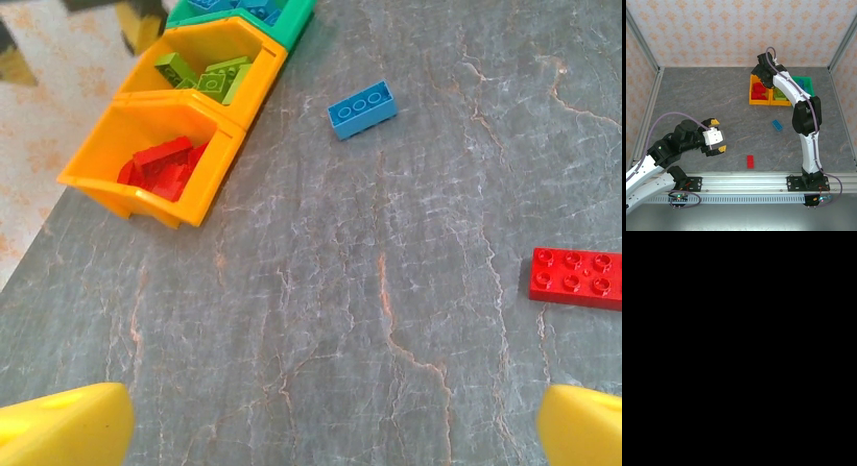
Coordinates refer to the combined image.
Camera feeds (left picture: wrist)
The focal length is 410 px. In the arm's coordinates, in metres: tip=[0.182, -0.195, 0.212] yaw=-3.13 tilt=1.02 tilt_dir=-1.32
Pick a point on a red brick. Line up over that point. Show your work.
Red brick: pixel (587, 279)
Where the gripper would land: (452, 455)
Error right in the picture: about 0.100 m
Error up in the picture: about 0.097 m
Picture right, in the arm's axes = (cos(yaw), sin(yaw)) = (cos(-3.13), sin(-3.13)) = (-1.000, -0.012)
Picture up, in the arm's axes = (-sin(yaw), cos(yaw)) = (0.012, -1.000)
Move = error right * picture right + error up * picture up = 0.100 * (-1.000, -0.012) + 0.097 * (0.012, -1.000) = (-0.099, -0.098) m
Target = tip + move = (0.182, -0.195) + (-0.099, -0.098) = (0.083, -0.293) m
Length of the move = sqrt((-0.099)^2 + (-0.098)^2) = 0.139 m
Already lined up (within 0.02 m)? 0.139 >= 0.02, so no
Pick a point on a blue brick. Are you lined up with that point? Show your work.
Blue brick: pixel (362, 109)
Where the gripper would land: (452, 455)
Error right in the picture: about -0.038 m
Error up in the picture: about 0.303 m
Picture right, in the arm's axes = (cos(yaw), sin(yaw)) = (cos(-3.13), sin(-3.13)) = (-1.000, -0.012)
Picture up, in the arm's axes = (-sin(yaw), cos(yaw)) = (0.012, -1.000)
Move = error right * picture right + error up * picture up = -0.038 * (-1.000, -0.012) + 0.303 * (0.012, -1.000) = (0.042, -0.303) m
Target = tip + move = (0.182, -0.195) + (0.042, -0.303) = (0.224, -0.498) m
Length of the move = sqrt(0.042^2 + (-0.303)^2) = 0.306 m
Lined up (within 0.02 m)? 0.306 >= 0.02, so no
